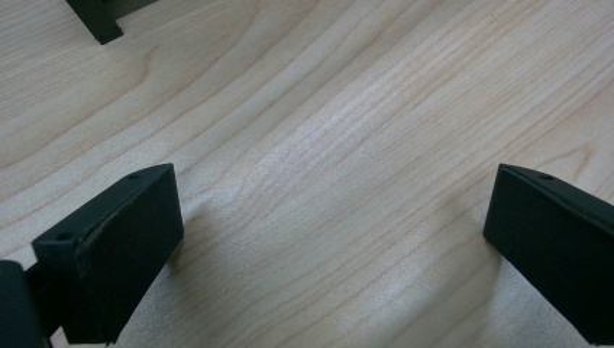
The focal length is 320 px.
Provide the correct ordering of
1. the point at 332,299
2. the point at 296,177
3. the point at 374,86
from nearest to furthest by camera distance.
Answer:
the point at 332,299, the point at 296,177, the point at 374,86

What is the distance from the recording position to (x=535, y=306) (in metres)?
0.111

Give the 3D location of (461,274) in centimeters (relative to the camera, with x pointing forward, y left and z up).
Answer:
(11.6, -5.7, -3.7)

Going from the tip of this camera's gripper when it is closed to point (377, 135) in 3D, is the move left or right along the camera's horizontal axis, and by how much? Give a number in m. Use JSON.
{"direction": "right", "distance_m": 0.022}

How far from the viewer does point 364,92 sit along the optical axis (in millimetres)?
152

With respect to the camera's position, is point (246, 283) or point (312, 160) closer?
point (246, 283)

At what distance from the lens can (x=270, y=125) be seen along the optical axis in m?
0.143

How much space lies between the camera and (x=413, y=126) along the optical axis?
5.64 inches

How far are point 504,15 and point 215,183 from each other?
0.182m

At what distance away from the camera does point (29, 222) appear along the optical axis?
0.404 feet

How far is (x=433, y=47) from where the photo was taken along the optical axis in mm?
165

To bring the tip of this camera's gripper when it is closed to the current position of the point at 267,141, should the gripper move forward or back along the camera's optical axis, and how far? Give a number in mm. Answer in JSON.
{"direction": "forward", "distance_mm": 26}

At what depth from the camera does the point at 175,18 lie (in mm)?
173

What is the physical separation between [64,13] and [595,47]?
0.289 m

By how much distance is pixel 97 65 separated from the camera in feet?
0.518

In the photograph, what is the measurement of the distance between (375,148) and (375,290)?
59 mm

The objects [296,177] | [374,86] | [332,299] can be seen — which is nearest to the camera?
[332,299]

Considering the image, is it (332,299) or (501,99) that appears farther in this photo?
(501,99)

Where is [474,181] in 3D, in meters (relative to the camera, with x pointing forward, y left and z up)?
(0.132, -0.070, -0.003)

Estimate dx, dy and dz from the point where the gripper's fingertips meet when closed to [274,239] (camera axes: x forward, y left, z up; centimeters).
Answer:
(0.7, 2.2, -1.8)

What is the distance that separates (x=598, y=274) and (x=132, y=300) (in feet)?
0.330

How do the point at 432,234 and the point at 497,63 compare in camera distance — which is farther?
the point at 497,63

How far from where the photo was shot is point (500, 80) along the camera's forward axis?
6.11 inches

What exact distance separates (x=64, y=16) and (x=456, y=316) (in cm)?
24.1

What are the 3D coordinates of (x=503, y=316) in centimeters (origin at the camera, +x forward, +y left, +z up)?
(11.0, -6.9, -5.0)

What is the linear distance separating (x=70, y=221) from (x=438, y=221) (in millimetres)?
118

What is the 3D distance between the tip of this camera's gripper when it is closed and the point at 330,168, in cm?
2.3
